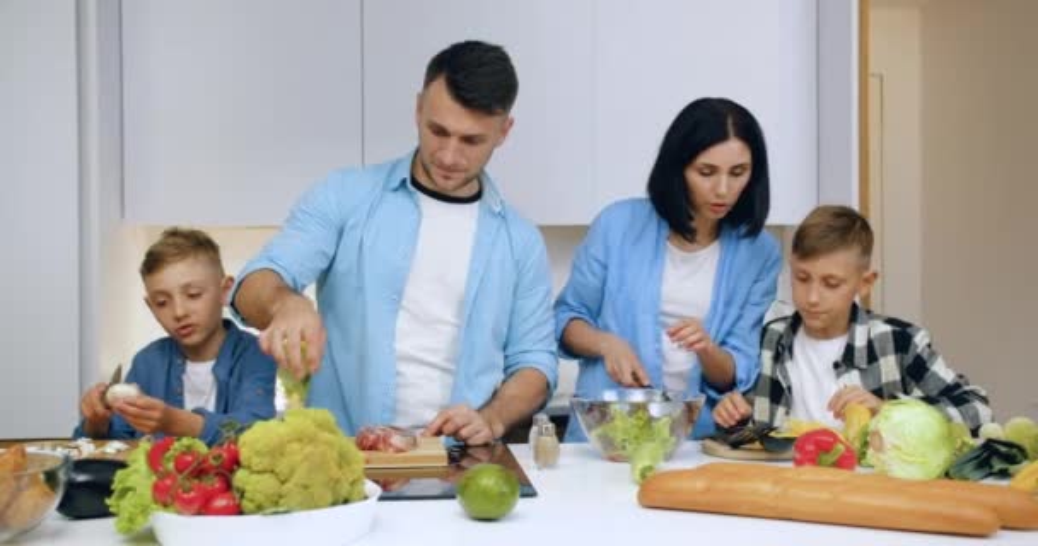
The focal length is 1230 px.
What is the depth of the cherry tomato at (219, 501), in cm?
145.1
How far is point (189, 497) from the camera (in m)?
1.44
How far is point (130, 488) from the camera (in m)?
1.49
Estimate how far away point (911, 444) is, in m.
1.83
